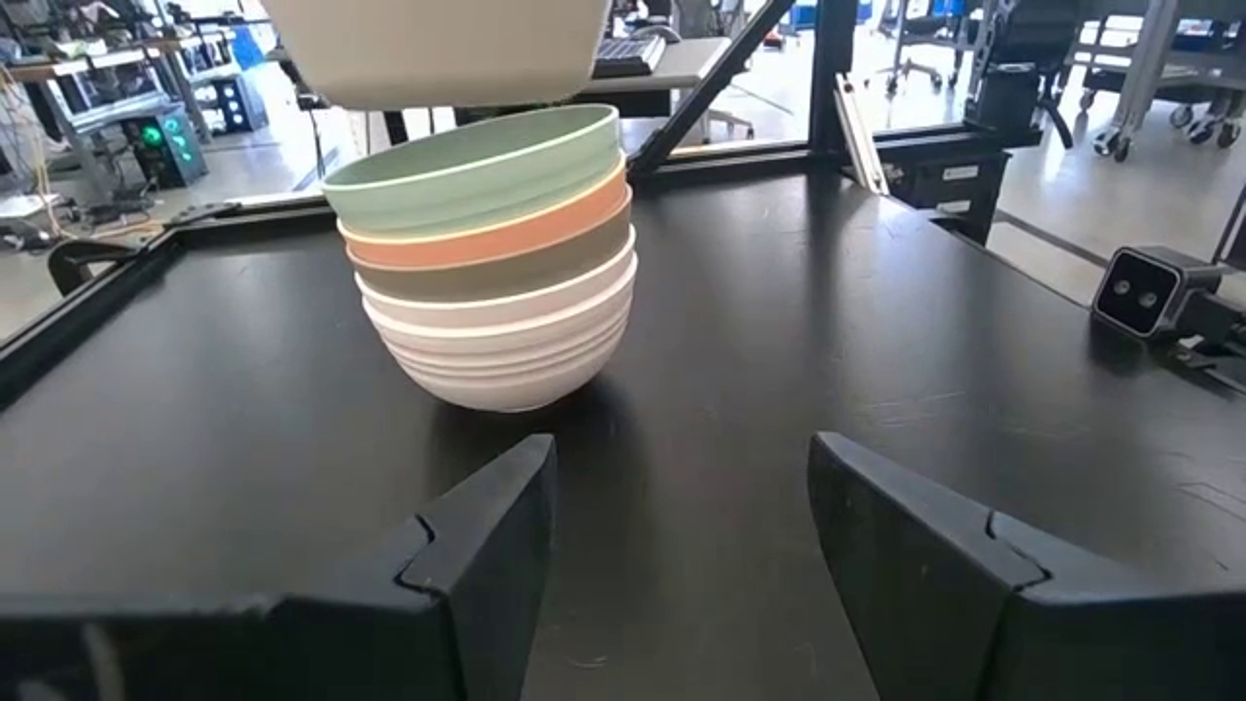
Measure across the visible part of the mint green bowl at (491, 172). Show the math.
True size ≈ 13.5 cm
Edges: (337, 213), (617, 138)
Size in the image = √((617 - 337)² + (213 - 138)²) = 290 px
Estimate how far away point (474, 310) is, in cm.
29.6
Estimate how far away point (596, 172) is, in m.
0.298
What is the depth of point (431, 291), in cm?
29.5
